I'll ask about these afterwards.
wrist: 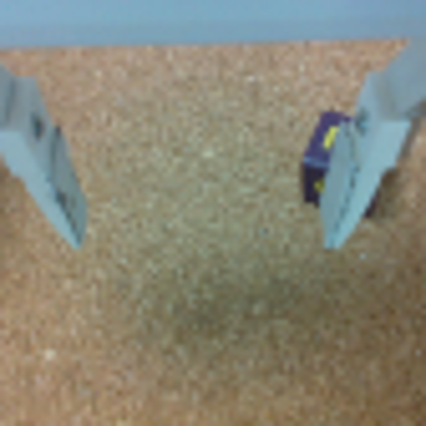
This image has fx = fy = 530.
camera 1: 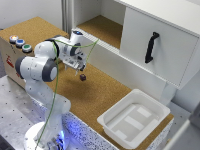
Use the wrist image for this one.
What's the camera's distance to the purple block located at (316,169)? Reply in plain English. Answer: That's 0.248 m.
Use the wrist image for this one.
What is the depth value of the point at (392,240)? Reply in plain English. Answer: Estimated at 0.259 m.
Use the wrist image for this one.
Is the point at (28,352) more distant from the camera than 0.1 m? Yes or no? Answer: yes
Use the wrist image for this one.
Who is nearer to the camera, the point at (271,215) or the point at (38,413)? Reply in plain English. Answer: Closer: the point at (38,413)
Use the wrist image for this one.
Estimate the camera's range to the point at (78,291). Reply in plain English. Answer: It's about 0.269 m away.
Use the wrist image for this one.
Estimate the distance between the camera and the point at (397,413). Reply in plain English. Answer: Roughly 0.221 m from the viewpoint.
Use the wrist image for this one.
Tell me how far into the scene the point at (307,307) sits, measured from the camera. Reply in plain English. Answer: Depth: 0.249 m.
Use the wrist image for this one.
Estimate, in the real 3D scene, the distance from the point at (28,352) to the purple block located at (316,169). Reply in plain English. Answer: Best guess: 0.161 m.
